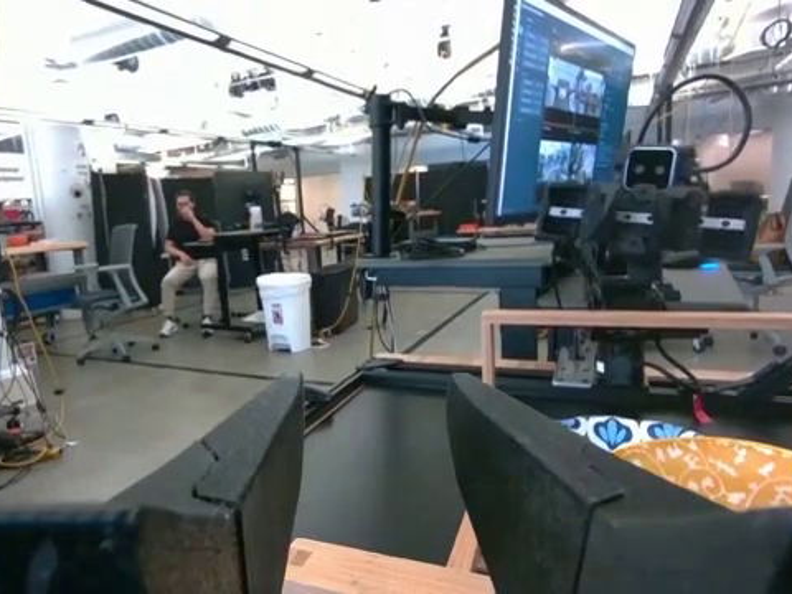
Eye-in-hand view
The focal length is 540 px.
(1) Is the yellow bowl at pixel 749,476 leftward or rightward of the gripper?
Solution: It's right for the yellow bowl at pixel 749,476.
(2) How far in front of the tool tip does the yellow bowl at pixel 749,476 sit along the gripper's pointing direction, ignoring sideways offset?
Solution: The yellow bowl at pixel 749,476 is 11.5 centimeters ahead.
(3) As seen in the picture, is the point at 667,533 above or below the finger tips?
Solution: In the picture, the point at 667,533 is below the finger tips.
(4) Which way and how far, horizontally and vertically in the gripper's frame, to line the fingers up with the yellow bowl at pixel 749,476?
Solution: The gripper should go 19.3 centimeters right and 11.0 centimeters down.
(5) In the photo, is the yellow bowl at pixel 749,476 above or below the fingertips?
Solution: The yellow bowl at pixel 749,476 appears below the fingertips in the photo.
